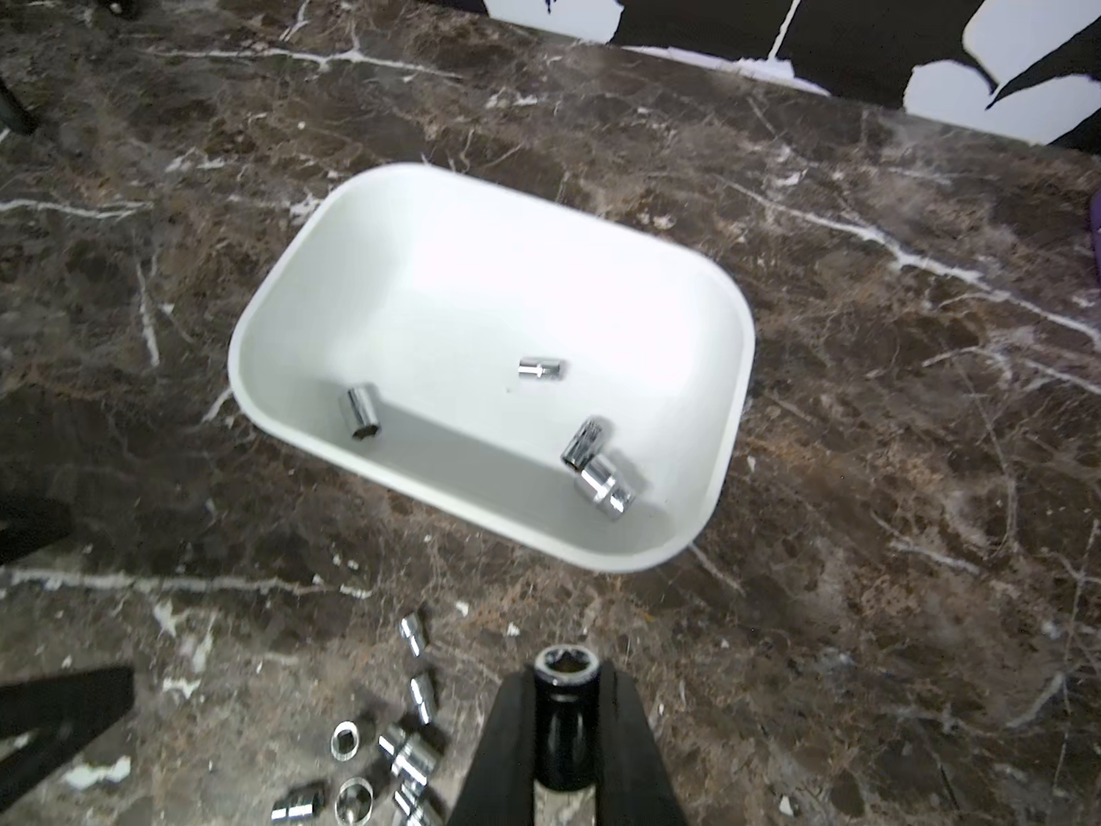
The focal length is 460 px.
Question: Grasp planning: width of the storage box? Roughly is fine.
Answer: 239 mm

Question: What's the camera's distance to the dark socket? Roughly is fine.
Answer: 82 mm

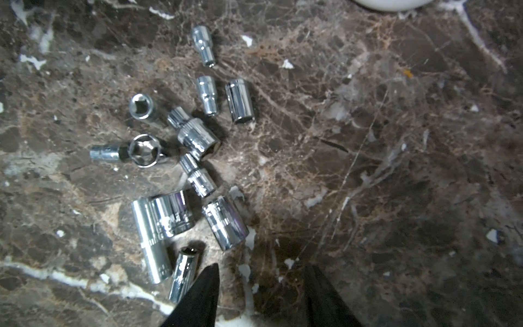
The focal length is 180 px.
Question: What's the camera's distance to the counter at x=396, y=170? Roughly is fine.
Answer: 106 mm

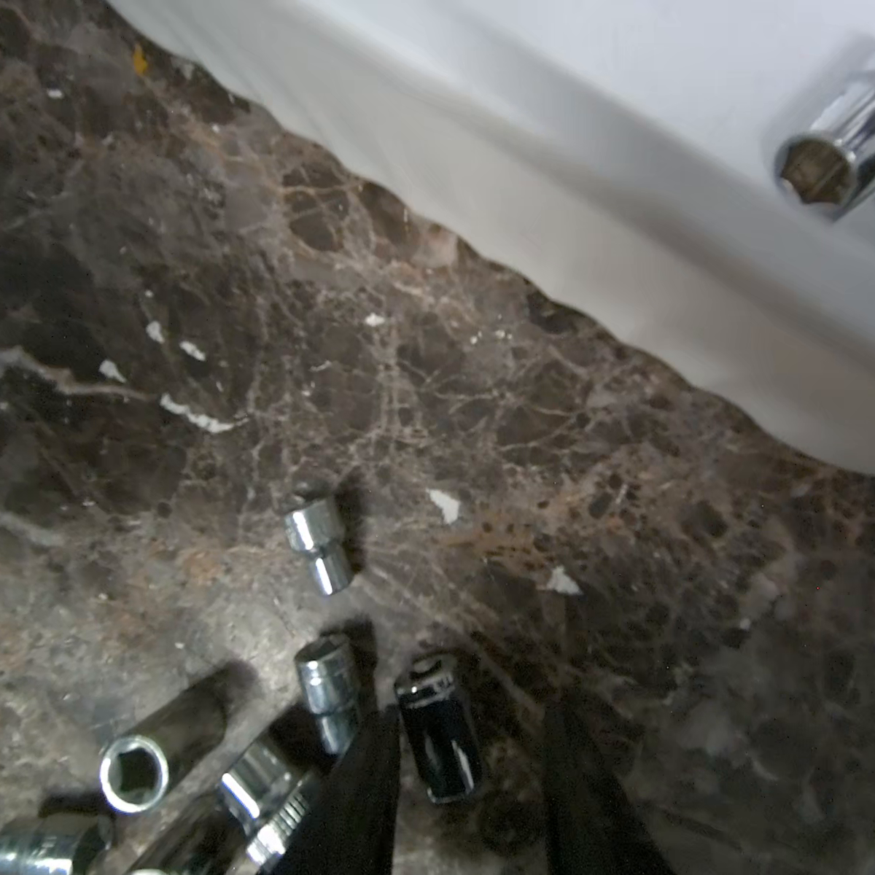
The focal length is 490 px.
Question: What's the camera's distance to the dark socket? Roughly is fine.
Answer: 94 mm

